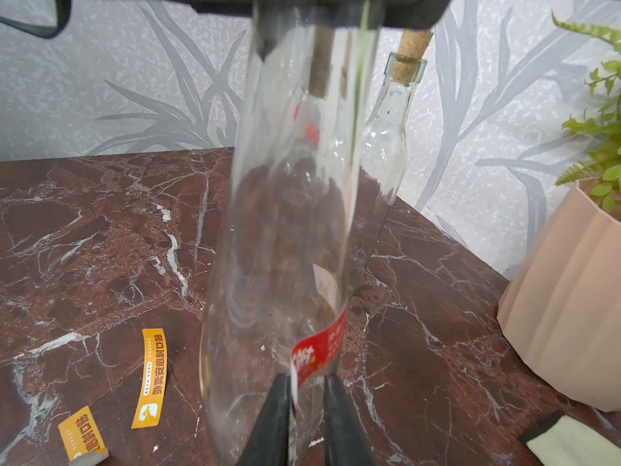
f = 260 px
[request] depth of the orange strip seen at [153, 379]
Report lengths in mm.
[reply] About 237 mm.
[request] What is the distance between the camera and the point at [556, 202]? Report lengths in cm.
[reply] About 40.6 cm.
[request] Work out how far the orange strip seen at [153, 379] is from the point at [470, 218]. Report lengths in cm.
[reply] About 54.8 cm.
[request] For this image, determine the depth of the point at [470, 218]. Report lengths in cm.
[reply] About 50.9 cm.
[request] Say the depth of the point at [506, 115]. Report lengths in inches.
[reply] About 17.2 in.
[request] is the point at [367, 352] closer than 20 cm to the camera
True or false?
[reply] False.
